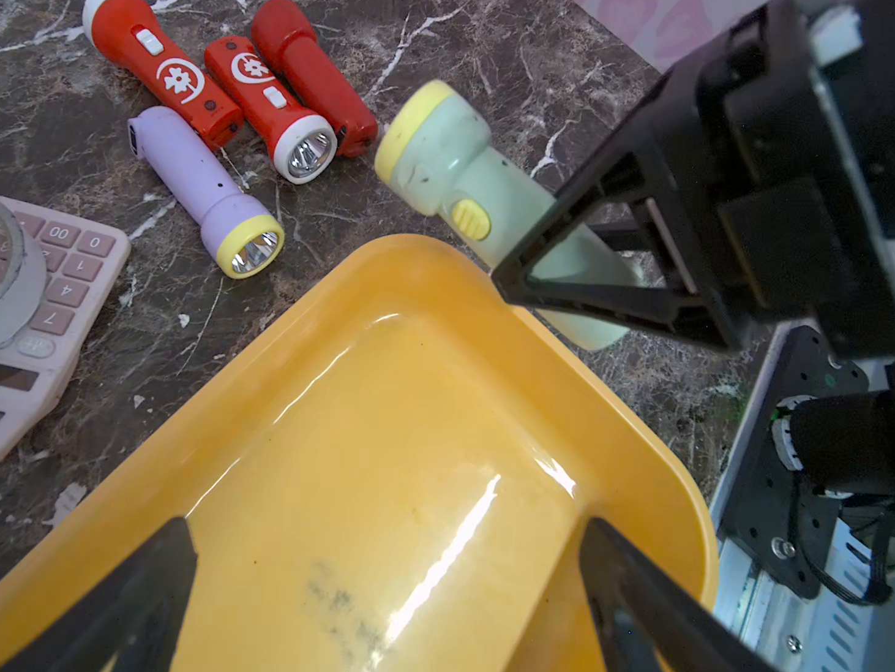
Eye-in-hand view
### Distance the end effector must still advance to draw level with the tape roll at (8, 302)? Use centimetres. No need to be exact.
The fingertips would draw level with the tape roll at (8, 302) after a forward move of 13cm.

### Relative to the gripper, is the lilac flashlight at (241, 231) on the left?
Yes

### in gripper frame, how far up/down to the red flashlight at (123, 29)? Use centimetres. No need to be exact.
In the end effector's frame, the vertical correction needed to align with the red flashlight at (123, 29) is 12cm up.

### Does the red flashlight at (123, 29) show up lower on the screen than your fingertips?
No.

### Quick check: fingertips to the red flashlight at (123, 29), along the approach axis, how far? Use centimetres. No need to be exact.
The axial distance from the jaws to the red flashlight at (123, 29) is 27cm.

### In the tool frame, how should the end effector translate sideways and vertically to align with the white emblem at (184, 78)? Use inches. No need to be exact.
The sideways and vertical offset from the gripper's axis to the white emblem at (184, 78) is 6in to the left and 4in up.

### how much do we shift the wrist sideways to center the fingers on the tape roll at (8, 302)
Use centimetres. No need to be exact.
Measured left/right from the fingertips, the tape roll at (8, 302) sits 20cm to the left.

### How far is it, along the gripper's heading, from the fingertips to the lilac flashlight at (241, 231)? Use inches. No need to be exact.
For the fingertips to be even with the lilac flashlight at (241, 231), the arm must advance 7in.

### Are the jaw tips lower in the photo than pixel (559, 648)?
No.

